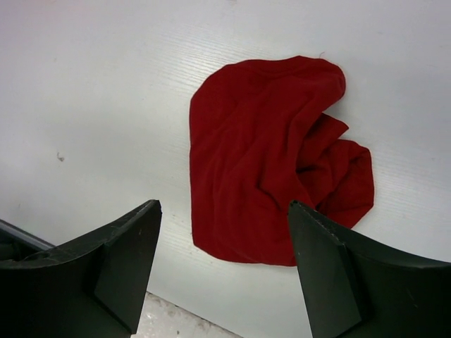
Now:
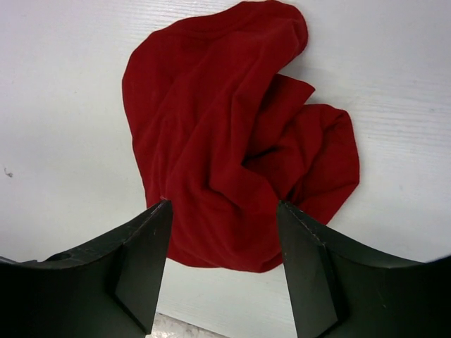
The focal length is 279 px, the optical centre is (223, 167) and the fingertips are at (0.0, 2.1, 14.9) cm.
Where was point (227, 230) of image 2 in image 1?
[269, 226]
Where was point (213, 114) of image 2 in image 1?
[272, 132]
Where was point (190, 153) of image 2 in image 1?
[249, 159]
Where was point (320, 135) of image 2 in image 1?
[347, 164]
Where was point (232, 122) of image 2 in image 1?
[288, 140]
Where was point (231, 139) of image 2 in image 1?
[286, 152]
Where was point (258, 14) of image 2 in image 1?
[311, 67]
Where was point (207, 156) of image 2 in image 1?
[263, 164]
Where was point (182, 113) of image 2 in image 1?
[244, 128]
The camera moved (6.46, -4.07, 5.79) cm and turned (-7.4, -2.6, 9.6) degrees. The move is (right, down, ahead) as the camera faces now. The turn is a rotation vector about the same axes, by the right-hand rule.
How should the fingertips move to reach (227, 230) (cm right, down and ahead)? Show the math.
Same point in image 1: (269, 226)
Lens distortion: small
Without the rotation = (269, 226) rotated by (7.4, 2.6, -9.6) degrees = (287, 180)
Shift in x = 287 − 227 = 60 px
Pixels from centre = 287 − 223 = 64 px
Depth = (focal length × move right − pixels from centre × move ahead) / shift = (279 × 6.46 − 64 × 5.79) / 60 = (1802.34 − 370.56) / 60 = 1431.78 / 60 = 23.9 cm
Right of the camera = (x − centre x) × depth / focal length = (227 − 223) × 23.9 / 279 = 0.3 cm
Down from the camera = (y − centre y) × depth / focal length = (230 − 167) × 23.9 / 279 = 5.4 cm
Offset = (right, down, depth) − fingertips = (0.3, 5.4, 23.9) − (0.0, 2.1, 14.9) = (0.3, 3.3, 9.0) cm
Between the fingers? no
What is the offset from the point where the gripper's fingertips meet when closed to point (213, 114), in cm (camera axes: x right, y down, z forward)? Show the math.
Same point in image 1: (272, 132)
Lens distortion: small
Without the rotation = (272, 132) rotated by (7.4, 2.6, -9.6) degrees = (277, 85)
Shift in x = 277 − 213 = 64 px
Pixels from centre = 277 − 223 = 54 px
Depth = (focal length × move right − pixels from centre × move ahead) / shift = (279 × 6.46 − 54 × 5.79) / 64 = (1802.34 − 312.66) / 64 = 1489.68 / 64 = 23.3 cm
Right of the camera = (x − centre x) × depth / focal length = (213 − 223) × 23.3 / 279 = -0.8 cm
Down from the camera = (y − centre y) × depth / focal length = (114 − 167) × 23.3 / 279 = -4.4 cm
Offset = (right, down, depth) − fingertips = (-0.8, -4.4, 23.3) − (0.0, 2.1, 14.9) = (-0.8, -6.5, 8.4) cm
Between the fingers? no
